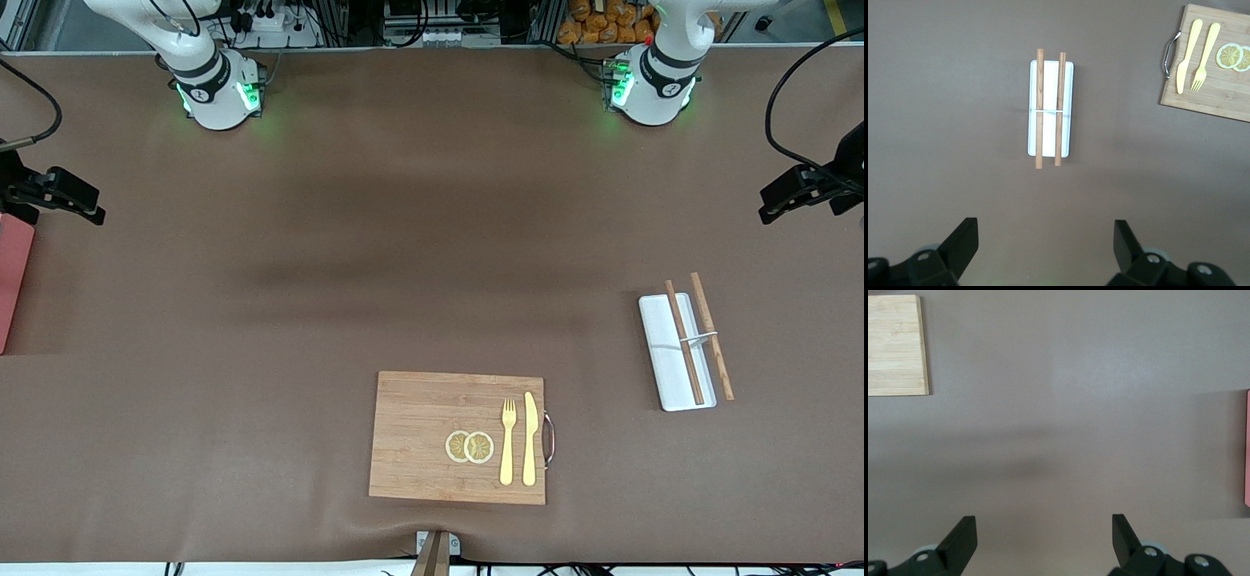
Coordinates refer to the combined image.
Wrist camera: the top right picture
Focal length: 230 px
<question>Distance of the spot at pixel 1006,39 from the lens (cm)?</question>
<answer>56.9 cm.</answer>
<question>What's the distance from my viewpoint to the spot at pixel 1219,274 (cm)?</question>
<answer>9.4 cm.</answer>
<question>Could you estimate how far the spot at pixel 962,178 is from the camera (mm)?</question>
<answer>628 mm.</answer>
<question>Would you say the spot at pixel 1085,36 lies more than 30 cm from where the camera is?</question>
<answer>Yes.</answer>
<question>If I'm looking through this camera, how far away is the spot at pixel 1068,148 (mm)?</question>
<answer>614 mm.</answer>
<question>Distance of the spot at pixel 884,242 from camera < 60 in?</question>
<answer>Yes.</answer>
